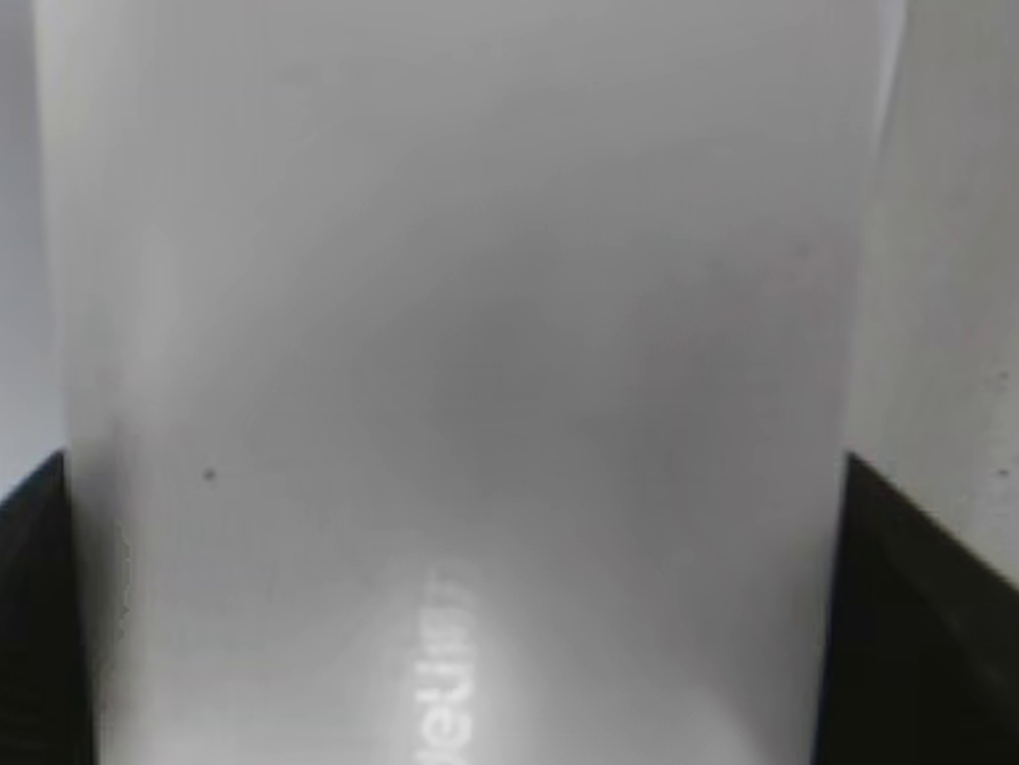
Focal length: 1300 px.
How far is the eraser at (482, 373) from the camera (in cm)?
9.9
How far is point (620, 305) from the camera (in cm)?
9.7
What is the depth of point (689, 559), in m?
0.101
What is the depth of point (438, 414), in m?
0.098
